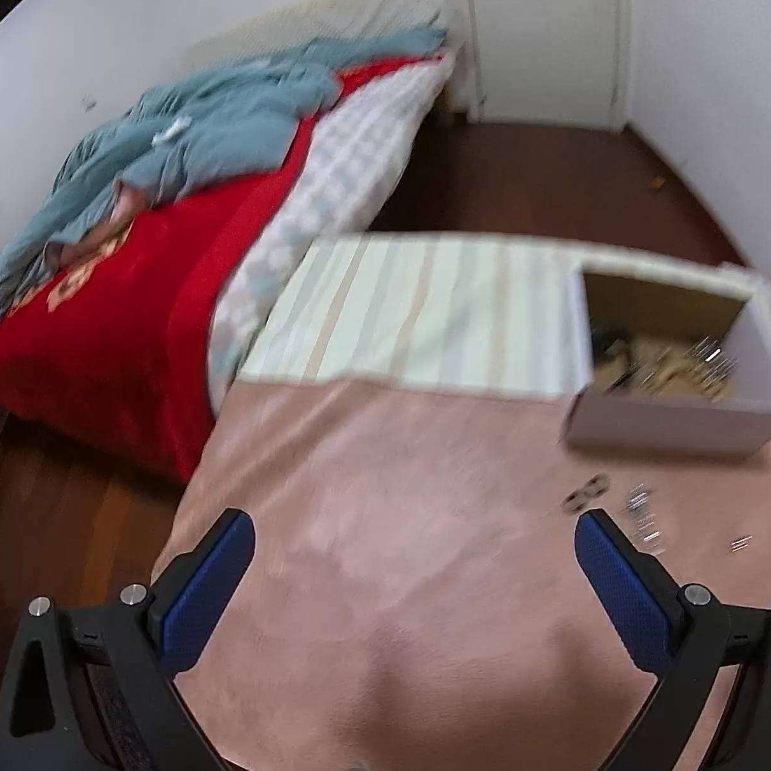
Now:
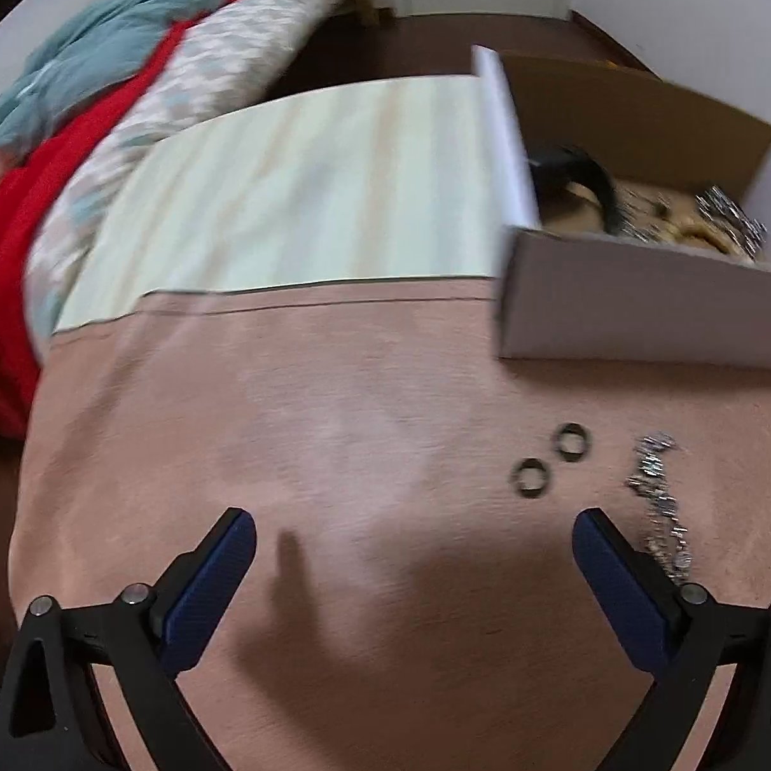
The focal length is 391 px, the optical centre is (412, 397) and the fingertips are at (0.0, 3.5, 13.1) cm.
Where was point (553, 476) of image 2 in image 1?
[585, 504]
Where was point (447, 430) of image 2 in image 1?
[534, 477]
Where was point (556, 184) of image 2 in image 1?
[603, 348]
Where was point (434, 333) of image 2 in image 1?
[531, 426]
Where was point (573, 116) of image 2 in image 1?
[618, 303]
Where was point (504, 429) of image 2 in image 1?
[563, 479]
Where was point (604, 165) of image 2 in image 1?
[633, 329]
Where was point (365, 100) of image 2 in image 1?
[483, 259]
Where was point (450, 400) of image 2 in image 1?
[536, 461]
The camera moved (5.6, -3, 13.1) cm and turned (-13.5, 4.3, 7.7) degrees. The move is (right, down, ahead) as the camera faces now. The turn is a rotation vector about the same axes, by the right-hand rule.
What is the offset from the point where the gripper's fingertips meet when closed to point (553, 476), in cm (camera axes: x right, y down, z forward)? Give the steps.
Same point in image 1: (585, 504)
Lens distortion: too large to triangulate
Depth by eye ≈ 12.8 cm
Right of the camera ≈ 4.9 cm
Down from the camera ≈ 2.8 cm
From the fingertips = (right, down, depth) - fingertips = (4.9, 2.8, 12.8) - (0.0, 3.5, 13.1) = (4.9, -0.7, -0.3) cm
Is that point where the fingertips would close? maybe
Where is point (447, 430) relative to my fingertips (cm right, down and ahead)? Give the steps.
Same point in image 1: (534, 477)
Lens distortion: small
With the camera's turn undone = (534, 477) rotated by (13.5, -4.3, -7.7) degrees = (504, 369)
Shift in y = 369 - 430 = -61 px
Pixels from centre = 369 - 397 = -28 px
Depth = (focal length · move down - pixels from centre · move ahead) / shift = (391 · (-3) - (-28) · 13.1) / (-61) = (-1173 - (-366.8)) / (-61) = -806.2 / (-61) = 13.2 cm
Right of the camera = (x - centre x) · depth / focal length = (447 - 412) · 13.2 / 391 = 1.2 cm
Down from the camera = (y - centre y) · depth / focal length = (430 - 397) · 13.2 / 391 = 1.1 cm
From the fingertips = (right, down, depth) - fingertips = (1.2, 1.1, 13.2) - (0.0, 3.5, 13.1) = (1.2, -2.4, 0.1) cm
Is that point where the fingertips would close? no
